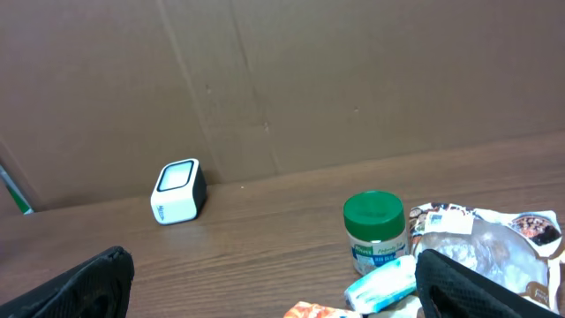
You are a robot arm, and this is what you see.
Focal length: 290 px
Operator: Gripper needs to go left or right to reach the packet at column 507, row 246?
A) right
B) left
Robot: A
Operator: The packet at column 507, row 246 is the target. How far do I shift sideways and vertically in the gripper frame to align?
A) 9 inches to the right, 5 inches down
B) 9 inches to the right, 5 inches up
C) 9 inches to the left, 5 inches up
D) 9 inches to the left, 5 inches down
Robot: A
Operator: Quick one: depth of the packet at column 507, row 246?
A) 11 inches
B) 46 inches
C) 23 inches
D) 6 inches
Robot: A
